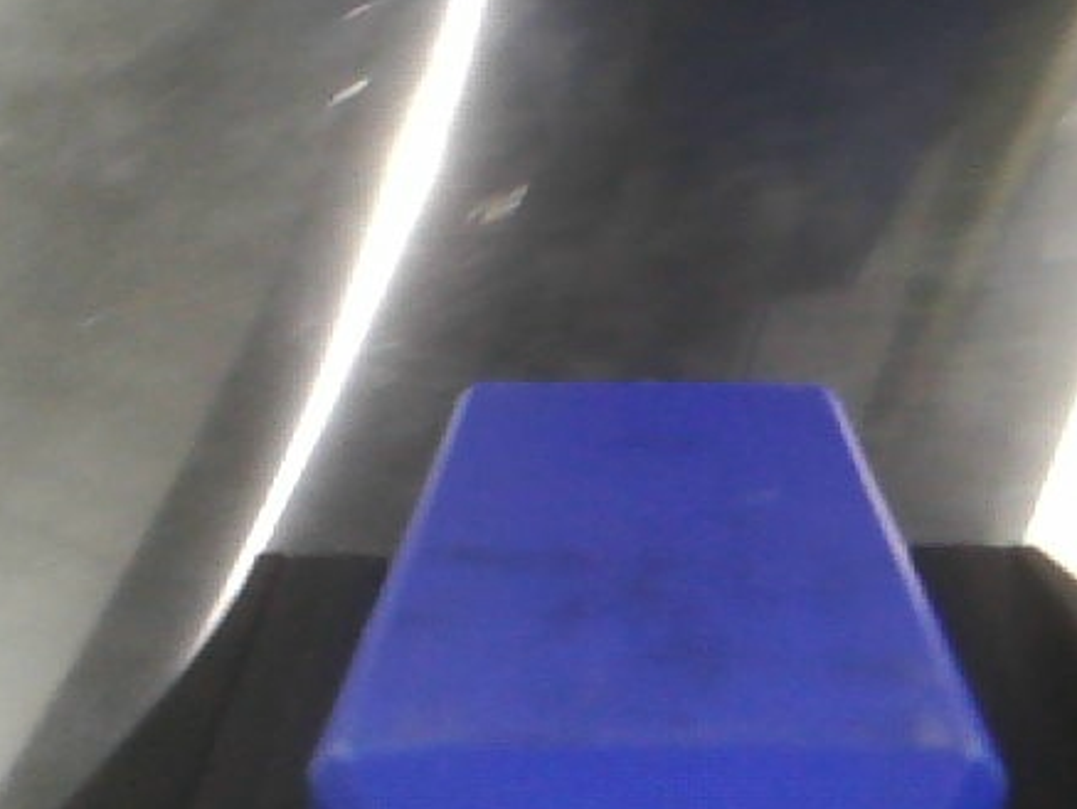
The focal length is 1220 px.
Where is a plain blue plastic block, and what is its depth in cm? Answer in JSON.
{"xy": [656, 699], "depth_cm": 7.4}
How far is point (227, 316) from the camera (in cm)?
24.7
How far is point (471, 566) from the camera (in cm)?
8.9
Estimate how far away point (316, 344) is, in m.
0.246
